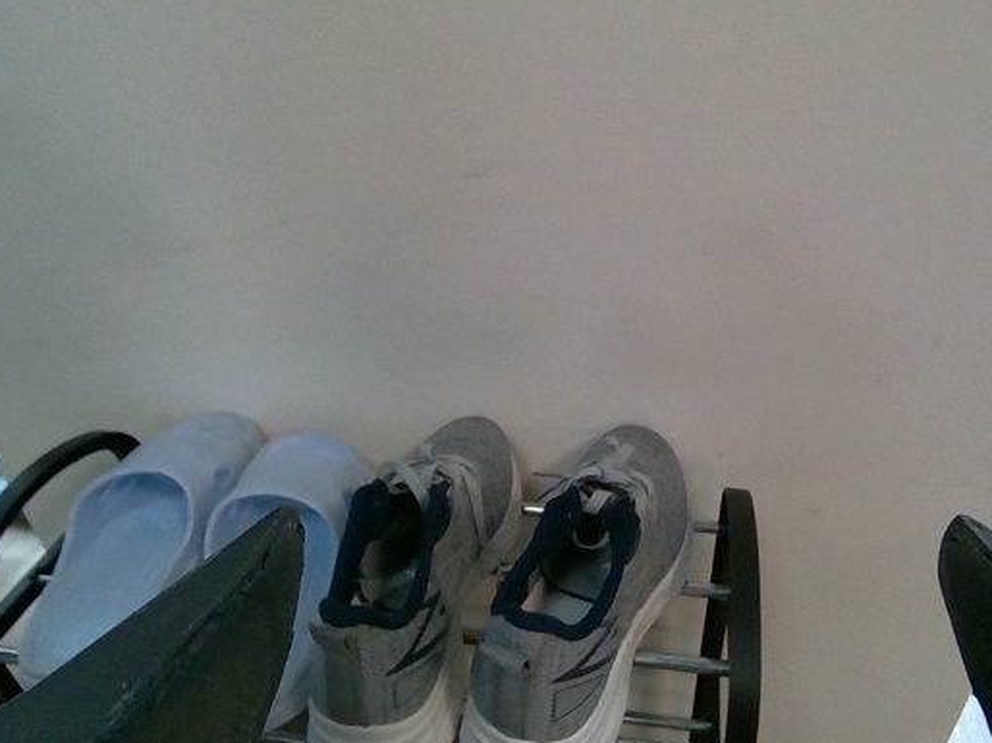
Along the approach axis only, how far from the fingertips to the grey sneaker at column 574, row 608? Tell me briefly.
Still 8.3 inches.
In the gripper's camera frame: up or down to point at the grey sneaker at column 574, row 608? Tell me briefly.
In the picture, down.
